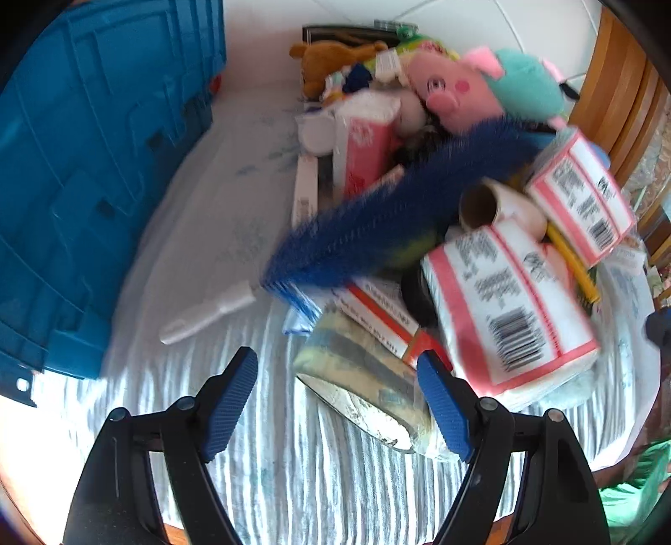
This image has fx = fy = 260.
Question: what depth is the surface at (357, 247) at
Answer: 17.1 cm.

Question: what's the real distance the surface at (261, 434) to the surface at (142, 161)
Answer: 27.9 cm.

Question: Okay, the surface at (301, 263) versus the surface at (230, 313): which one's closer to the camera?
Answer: The surface at (301, 263).

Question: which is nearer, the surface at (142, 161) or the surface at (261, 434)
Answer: The surface at (261, 434).

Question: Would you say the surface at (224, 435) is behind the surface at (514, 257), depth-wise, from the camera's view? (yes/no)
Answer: No.

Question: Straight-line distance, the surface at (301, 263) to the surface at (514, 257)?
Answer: 13.3 cm.

